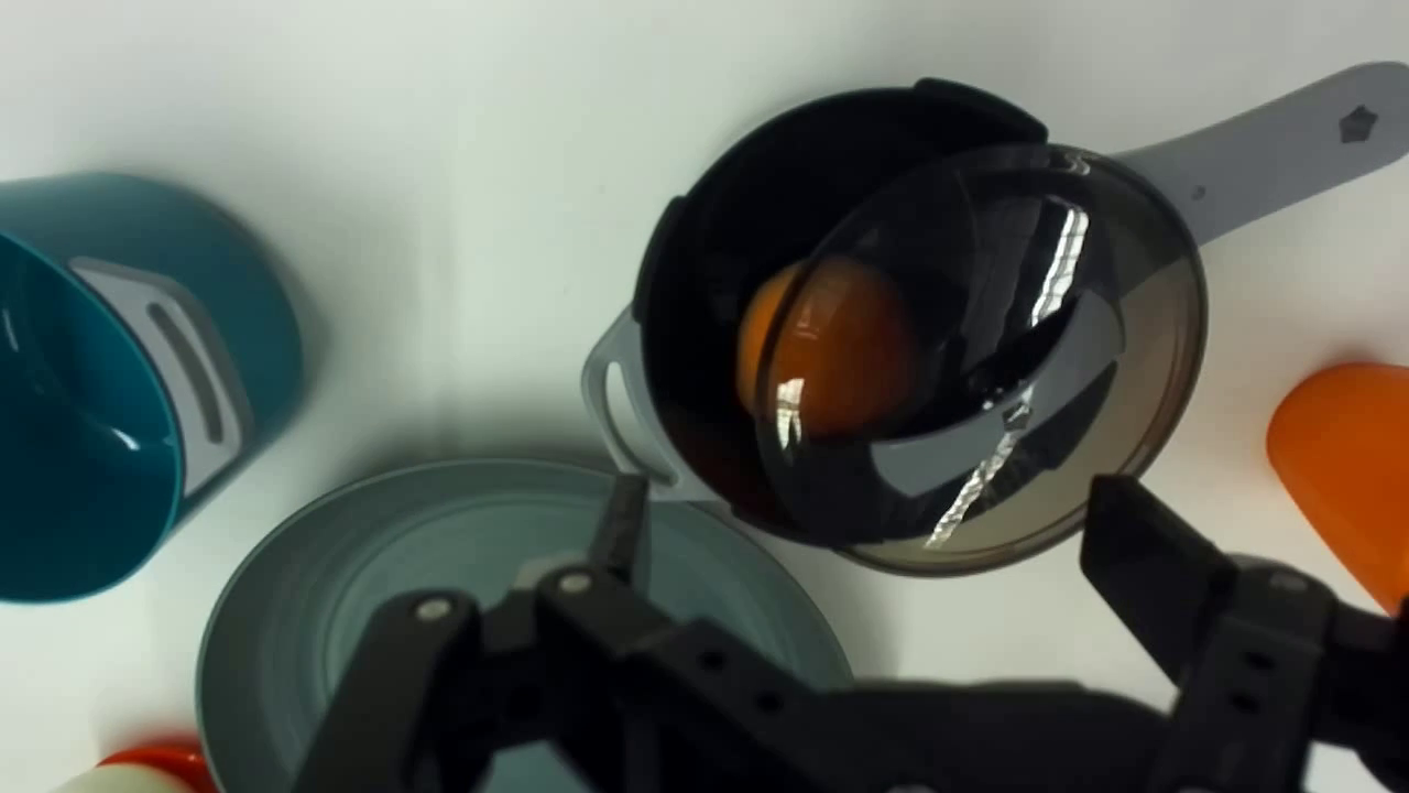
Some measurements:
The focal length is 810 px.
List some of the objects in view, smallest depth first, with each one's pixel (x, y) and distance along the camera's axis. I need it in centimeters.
- orange plastic object: [1337, 443]; 23.7 cm
- gray-green plate: [280, 639]; 31.3 cm
- orange plastic object: [187, 763]; 35.0 cm

